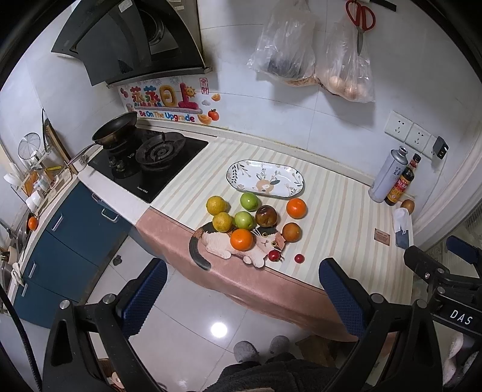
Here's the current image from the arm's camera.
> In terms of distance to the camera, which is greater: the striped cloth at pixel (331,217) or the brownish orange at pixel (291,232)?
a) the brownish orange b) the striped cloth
b)
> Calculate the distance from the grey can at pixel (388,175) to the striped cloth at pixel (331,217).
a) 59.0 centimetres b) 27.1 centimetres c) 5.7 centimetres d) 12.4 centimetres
b)
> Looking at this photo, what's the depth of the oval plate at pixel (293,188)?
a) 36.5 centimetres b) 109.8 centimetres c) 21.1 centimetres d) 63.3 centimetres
d)
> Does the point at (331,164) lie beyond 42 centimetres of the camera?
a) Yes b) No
a)
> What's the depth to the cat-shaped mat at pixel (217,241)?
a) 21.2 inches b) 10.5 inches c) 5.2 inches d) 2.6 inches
a)
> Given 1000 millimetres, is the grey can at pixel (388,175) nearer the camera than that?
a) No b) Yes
b)
